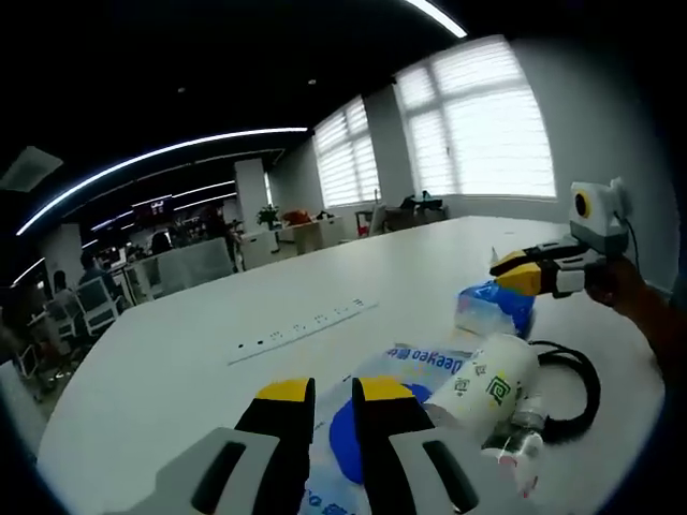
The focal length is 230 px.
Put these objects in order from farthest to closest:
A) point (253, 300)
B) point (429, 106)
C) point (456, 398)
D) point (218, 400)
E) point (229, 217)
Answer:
1. point (229, 217)
2. point (429, 106)
3. point (253, 300)
4. point (218, 400)
5. point (456, 398)

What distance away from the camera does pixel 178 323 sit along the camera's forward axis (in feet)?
1.494

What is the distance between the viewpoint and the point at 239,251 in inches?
111.17

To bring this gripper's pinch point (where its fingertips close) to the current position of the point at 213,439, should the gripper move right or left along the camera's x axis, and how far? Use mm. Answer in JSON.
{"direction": "left", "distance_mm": 37}

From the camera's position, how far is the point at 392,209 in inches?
99.18

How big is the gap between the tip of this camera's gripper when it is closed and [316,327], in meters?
0.256

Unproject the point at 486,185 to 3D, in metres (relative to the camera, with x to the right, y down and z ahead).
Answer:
(1.528, -0.894, 1.860)

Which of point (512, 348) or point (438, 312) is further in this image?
point (438, 312)

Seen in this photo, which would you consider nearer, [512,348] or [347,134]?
[512,348]

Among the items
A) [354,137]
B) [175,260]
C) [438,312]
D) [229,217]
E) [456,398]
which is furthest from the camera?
[229,217]

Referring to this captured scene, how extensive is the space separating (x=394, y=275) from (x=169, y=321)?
609 millimetres

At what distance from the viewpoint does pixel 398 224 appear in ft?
8.132

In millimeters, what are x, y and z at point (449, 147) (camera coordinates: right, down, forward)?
(1259, -1415, 2089)

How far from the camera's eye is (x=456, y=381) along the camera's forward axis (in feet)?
0.422

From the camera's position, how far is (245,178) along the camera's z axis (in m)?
5.058

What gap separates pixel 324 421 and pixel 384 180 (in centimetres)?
333.6

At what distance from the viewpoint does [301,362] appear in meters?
0.290

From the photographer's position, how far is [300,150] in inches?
194.93

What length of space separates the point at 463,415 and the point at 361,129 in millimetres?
3934

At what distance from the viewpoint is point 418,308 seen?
0.378 meters

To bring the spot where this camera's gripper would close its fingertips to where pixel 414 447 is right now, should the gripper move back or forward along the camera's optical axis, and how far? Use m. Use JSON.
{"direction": "back", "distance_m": 0.077}

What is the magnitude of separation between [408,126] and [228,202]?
4.770 meters

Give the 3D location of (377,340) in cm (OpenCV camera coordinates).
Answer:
(5.5, 9.9, 31.2)

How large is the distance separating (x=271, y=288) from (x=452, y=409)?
1.860 feet

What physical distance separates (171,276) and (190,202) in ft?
16.099

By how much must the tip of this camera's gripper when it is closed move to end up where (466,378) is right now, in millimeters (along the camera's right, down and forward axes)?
(90, 22, 1)
